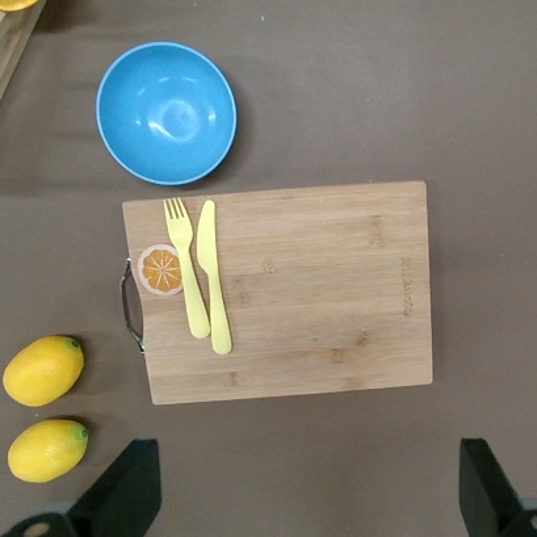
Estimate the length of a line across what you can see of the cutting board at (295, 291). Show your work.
Physical size ≈ 32.2 cm
Edge pixels: (141, 302), (428, 283)
Apparent size = √((428 - 141)² + (302 - 283)²) = 288 px
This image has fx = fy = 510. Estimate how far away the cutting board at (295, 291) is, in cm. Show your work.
Distance from the camera = focal length × physical size / apparent size = 510 × 32.2 / 288 = 57.0 cm
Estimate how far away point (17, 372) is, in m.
0.53
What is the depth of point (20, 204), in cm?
55.2
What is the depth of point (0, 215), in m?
0.55
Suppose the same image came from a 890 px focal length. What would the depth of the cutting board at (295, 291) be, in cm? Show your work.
Distance from the camera = focal length × physical size / apparent size = 890 × 32.2 / 288 = 99.5 cm
